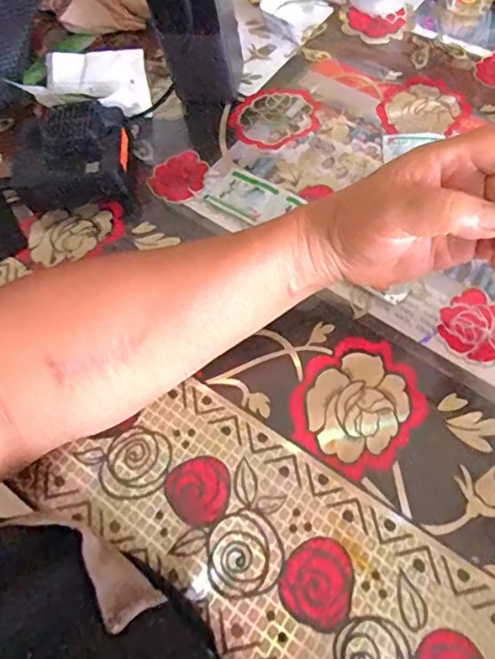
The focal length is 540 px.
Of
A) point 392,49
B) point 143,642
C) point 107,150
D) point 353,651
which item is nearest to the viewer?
point 143,642

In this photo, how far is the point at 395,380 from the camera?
332mm

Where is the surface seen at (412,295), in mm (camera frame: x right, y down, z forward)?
(110, -24, 350)

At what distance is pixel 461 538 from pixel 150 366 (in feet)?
0.60

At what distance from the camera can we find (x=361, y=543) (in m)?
0.30

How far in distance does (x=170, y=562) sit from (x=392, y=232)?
0.666ft

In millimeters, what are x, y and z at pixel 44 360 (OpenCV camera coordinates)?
(-97, 11, 287)

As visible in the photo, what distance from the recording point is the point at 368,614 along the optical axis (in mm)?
291

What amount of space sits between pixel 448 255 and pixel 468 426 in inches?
4.02

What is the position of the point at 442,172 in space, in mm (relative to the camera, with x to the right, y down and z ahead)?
(95, -77, 243)

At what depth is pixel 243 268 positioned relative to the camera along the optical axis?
286mm

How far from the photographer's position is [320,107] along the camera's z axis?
0.43 metres

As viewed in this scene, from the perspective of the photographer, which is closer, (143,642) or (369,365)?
(143,642)

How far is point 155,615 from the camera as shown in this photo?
271 millimetres

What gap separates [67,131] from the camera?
1.321ft

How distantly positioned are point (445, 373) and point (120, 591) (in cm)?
20.0

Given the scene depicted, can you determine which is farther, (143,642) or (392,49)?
(392,49)

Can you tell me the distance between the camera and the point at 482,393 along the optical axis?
0.32m

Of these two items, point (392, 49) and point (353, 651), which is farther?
point (392, 49)

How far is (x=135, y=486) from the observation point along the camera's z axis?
33.3cm

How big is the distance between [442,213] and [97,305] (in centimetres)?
17.7

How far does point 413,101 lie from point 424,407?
25.8 cm

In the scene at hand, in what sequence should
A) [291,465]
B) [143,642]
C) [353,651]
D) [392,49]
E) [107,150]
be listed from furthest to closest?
[392,49] > [107,150] > [291,465] > [353,651] > [143,642]
